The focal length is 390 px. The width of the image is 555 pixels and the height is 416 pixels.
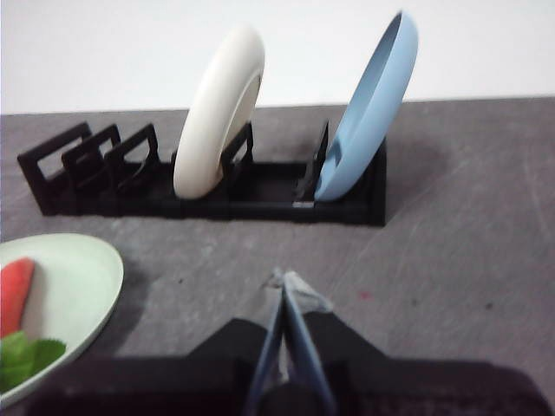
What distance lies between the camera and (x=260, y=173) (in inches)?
19.65

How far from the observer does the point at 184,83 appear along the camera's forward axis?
2.572 ft

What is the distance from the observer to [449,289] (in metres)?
0.31

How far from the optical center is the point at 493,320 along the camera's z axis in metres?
0.28

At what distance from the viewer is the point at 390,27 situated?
38.7 cm

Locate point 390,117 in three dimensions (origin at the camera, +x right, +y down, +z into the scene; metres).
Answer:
(0.085, -0.071, 0.312)

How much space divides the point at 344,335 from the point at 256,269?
264 millimetres

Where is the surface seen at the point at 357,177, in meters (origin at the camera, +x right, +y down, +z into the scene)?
(0.064, -0.026, 0.341)

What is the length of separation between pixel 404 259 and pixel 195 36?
60.3 cm

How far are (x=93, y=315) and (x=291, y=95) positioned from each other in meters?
0.57

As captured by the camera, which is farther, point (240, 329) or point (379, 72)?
point (379, 72)

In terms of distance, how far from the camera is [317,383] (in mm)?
80

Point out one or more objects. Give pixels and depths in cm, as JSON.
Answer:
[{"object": "carrot", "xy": [15, 293], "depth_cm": 31.1}, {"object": "rack", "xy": [259, 195], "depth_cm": 45.5}]

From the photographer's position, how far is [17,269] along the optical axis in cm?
34.2

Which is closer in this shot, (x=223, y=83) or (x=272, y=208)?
(x=223, y=83)

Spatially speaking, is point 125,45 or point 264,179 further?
point 125,45

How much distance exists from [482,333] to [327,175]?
0.721 ft

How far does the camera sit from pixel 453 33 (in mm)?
662
